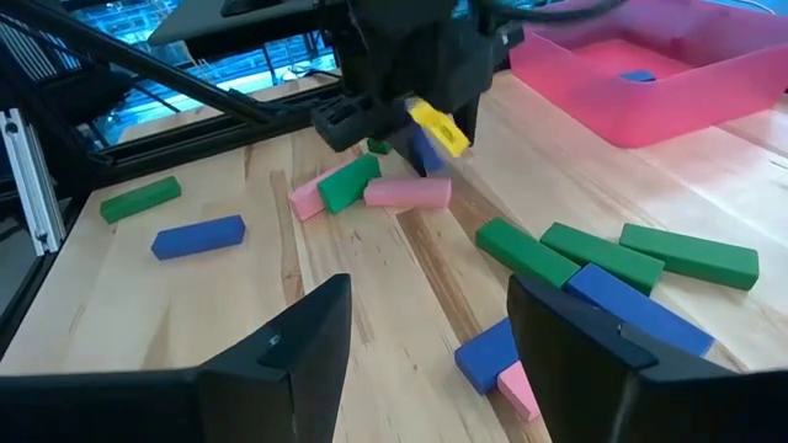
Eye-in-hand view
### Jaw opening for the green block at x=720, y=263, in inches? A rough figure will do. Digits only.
1

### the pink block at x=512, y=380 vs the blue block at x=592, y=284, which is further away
blue block

